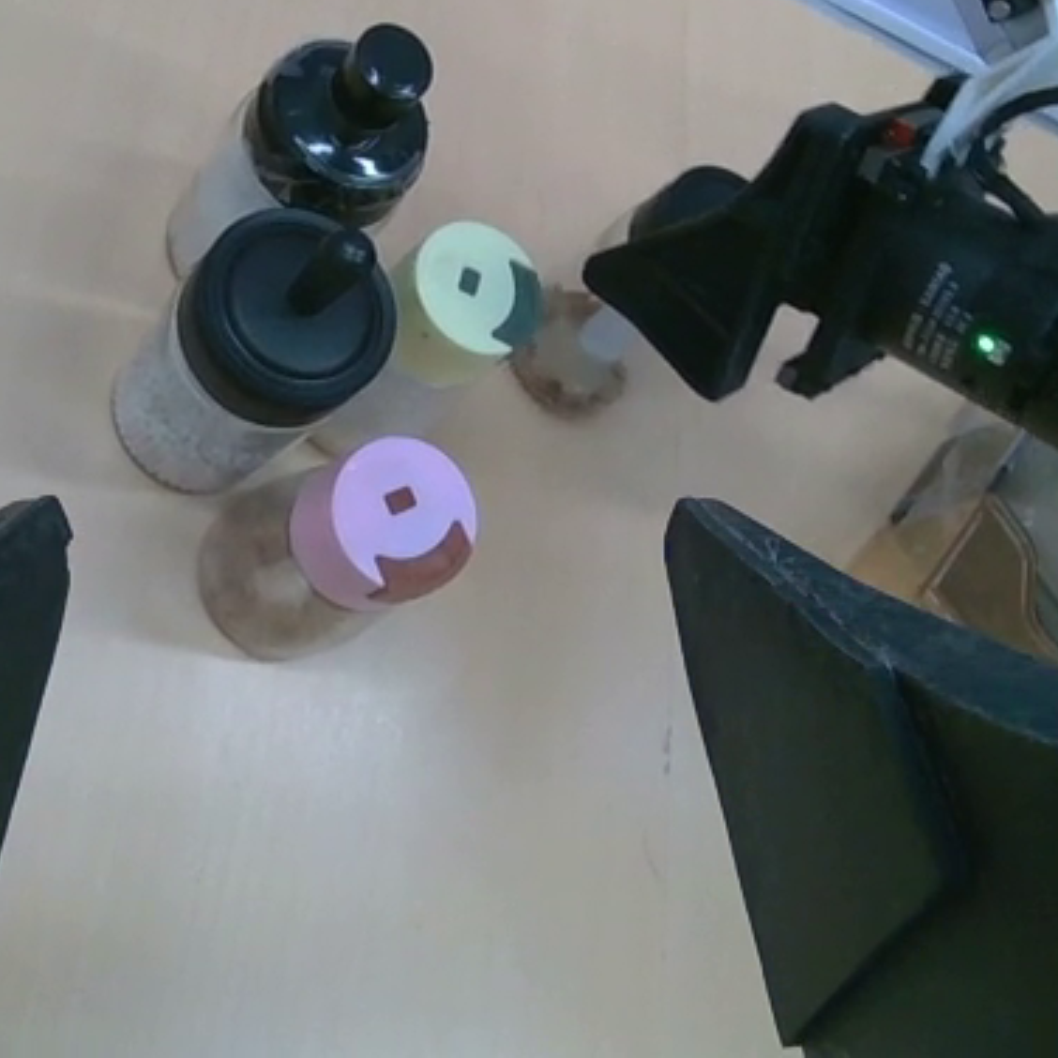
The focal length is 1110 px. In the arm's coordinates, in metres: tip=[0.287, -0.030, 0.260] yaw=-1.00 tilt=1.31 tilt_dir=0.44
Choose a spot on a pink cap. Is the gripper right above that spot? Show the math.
Pink cap: at (381, 521)
Going straight down, the gripper lands at: (65, 712)
Gap right in the image ≈ 0.066 m
Gap up in the image ≈ 0.045 m
Image right, in the arm's axes = (cos(yaw), sin(yaw)) = (cos(-1.00), sin(-1.00)) = (0.540, -0.841)
Image up, in the arm's axes = (-sin(yaw), cos(yaw)) = (0.841, 0.540)
Move = gap right × image right + gap up × image up = 0.066 × (0.540, -0.841) + 0.045 × (0.841, 0.540) = (0.073, -0.031) m
Target = tip + move = (0.287, -0.030) + (0.073, -0.031) = (0.360, -0.061) m
Length of the move = √(0.073² + (-0.031)²) = 0.079 m
Lined up (within 0.02 m)? 0.079 ≥ 0.02, so no
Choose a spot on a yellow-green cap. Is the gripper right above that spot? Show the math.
Yellow-green cap: at (468, 285)
Going straight down, the gripper lands at: (65, 712)
Gap right in the image ≈ 0.094 m
Gap up in the image ≈ 0.124 m
Image right, in the arm's axes = (cos(yaw), sin(yaw)) = (cos(-1.00), sin(-1.00)) = (0.540, -0.841)
Image up, in the arm's axes = (-sin(yaw), cos(yaw)) = (0.841, 0.540)
Move = gap right × image right + gap up × image up = 0.094 × (0.540, -0.841) + 0.124 × (0.841, 0.540) = (0.155, -0.012) m
Target = tip + move = (0.287, -0.030) + (0.155, -0.012) = (0.442, -0.042) m
Length of the move = √(0.155² + (-0.012)²) = 0.155 m
Lined up (within 0.02 m)? 0.155 ≥ 0.02, so no
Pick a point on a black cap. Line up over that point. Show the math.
Black cap: at (285, 310)
Going straight down, the gripper lands at: (65, 712)
Gap right in the image ≈ 0.032 m
Gap up in the image ≈ 0.100 m
Image right, in the arm's axes = (cos(yaw), sin(yaw)) = (cos(-1.00), sin(-1.00)) = (0.540, -0.841)
Image up, in the arm's axes = (-sin(yaw), cos(yaw)) = (0.841, 0.540)
Move = gap right × image right + gap up × image up = 0.032 × (0.540, -0.841) + 0.100 × (0.841, 0.540) = (0.101, 0.027) m
Target = tip + move = (0.287, -0.030) + (0.101, 0.027) = (0.388, -0.003) m
Length of the move = √(0.101² + 0.027²) = 0.105 m
Lined up before the move (within 0.02 m)? 0.105 ≥ 0.02, so no
